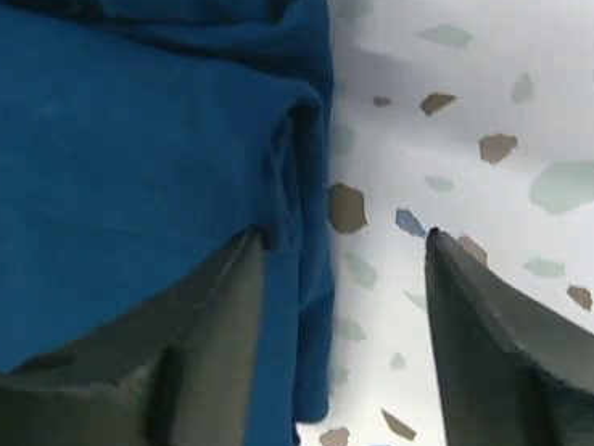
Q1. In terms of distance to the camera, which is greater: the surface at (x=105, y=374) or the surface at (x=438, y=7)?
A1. The surface at (x=438, y=7).

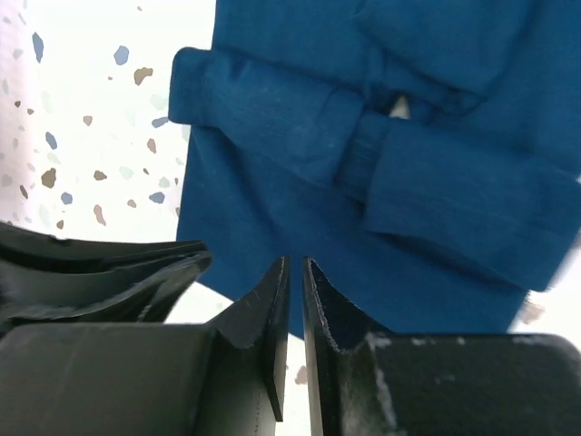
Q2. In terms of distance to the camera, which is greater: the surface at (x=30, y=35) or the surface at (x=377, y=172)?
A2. The surface at (x=30, y=35).

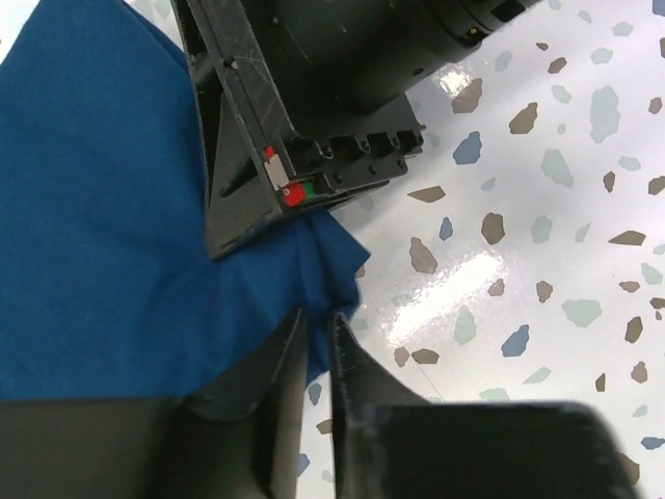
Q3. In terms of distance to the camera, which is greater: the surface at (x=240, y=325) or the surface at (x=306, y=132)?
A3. The surface at (x=240, y=325).

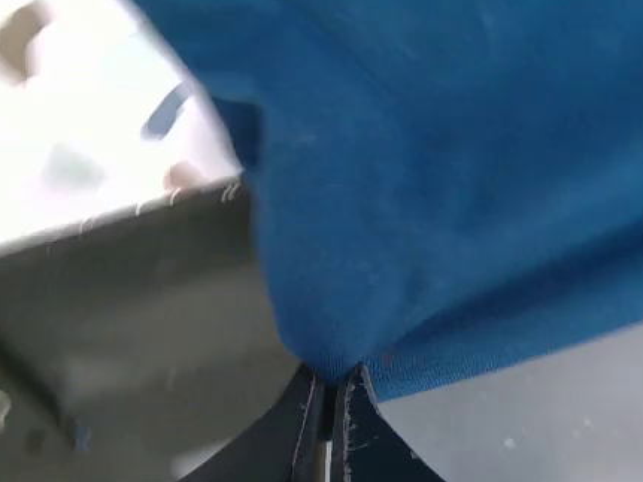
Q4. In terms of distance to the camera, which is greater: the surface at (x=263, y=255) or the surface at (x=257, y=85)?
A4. The surface at (x=263, y=255).

